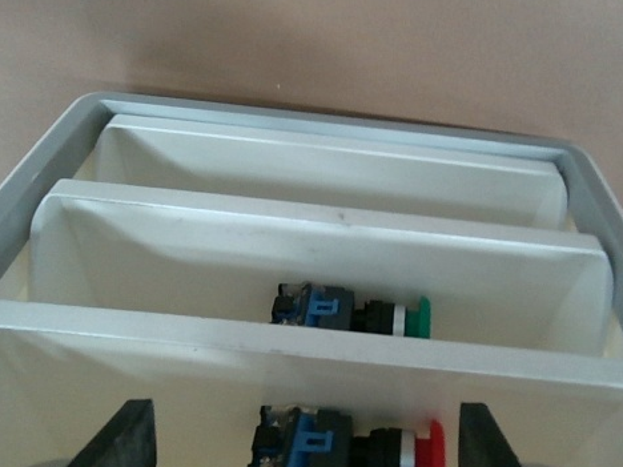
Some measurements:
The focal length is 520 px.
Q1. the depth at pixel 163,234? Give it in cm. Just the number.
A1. 24.5

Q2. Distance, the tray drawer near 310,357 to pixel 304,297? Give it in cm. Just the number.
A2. 7.5

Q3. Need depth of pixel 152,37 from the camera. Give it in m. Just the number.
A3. 0.279

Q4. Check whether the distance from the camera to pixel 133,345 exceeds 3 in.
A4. yes

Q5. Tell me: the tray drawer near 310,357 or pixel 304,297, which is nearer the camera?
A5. tray drawer near 310,357

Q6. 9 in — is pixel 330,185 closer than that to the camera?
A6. no

